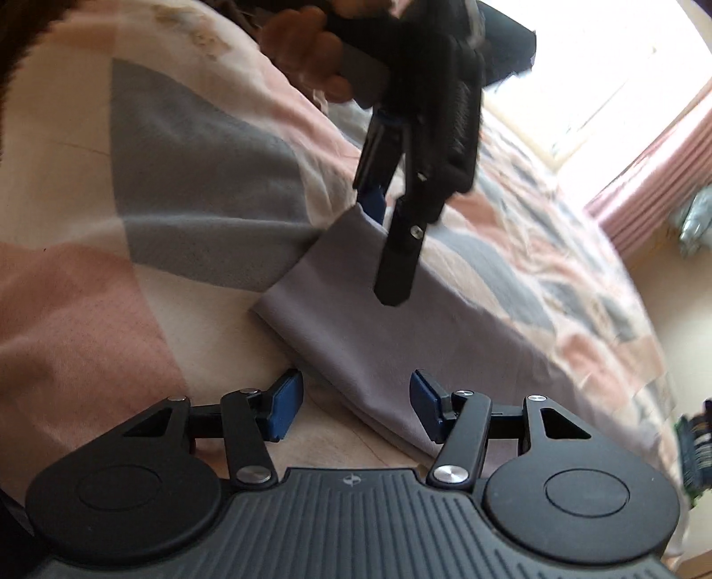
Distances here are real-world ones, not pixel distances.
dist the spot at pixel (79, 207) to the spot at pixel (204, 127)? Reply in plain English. Straight-line distance, the spot at pixel (79, 207) to the spot at pixel (204, 127): 8.6 centimeters.
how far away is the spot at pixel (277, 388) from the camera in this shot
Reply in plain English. From the viewpoint of this photo, the spot at pixel (277, 388) is 10.5 centimeters away.
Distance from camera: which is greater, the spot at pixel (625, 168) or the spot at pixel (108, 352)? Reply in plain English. Between the spot at pixel (625, 168) and the spot at pixel (108, 352), the one lying at greater depth is the spot at pixel (625, 168).
